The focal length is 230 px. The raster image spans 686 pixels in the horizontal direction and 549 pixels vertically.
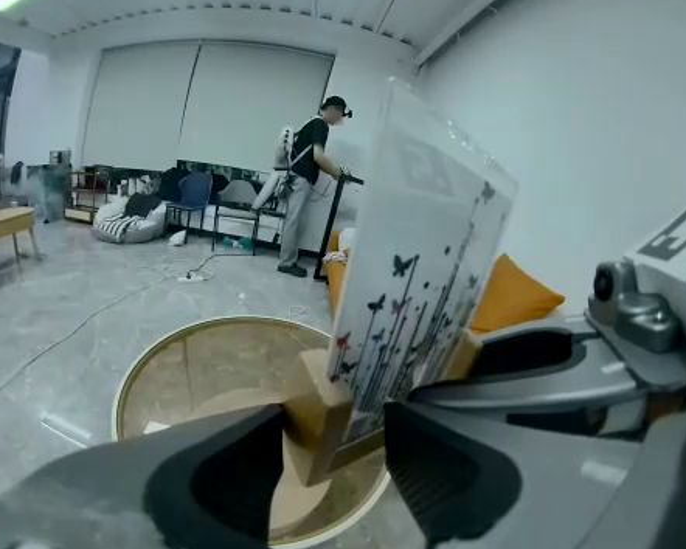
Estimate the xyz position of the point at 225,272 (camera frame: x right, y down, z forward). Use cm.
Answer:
(-100.7, -2.6, 187.6)

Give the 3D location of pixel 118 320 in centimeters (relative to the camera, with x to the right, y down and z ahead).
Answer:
(-121.0, 23.8, 94.3)

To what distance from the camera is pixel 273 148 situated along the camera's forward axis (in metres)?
2.53

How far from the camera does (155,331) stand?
0.99 meters

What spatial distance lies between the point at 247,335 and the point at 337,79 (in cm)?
270.6

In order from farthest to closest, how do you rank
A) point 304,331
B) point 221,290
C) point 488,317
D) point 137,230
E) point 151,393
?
point 137,230 → point 221,290 → point 488,317 → point 304,331 → point 151,393

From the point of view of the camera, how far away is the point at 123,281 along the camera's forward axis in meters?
1.27

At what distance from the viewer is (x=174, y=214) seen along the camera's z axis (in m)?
2.42

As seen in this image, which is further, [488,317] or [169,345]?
[488,317]

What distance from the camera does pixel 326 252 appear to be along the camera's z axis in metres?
2.05

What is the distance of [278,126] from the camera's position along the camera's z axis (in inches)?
96.26

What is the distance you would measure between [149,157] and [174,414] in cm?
335.4

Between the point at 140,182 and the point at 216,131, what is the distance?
1.20 metres

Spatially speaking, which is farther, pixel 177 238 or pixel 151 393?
pixel 177 238

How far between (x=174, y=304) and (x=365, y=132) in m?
2.41

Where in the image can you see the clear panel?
(424, 256)

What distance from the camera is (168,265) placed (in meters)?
1.68

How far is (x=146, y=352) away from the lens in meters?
0.41
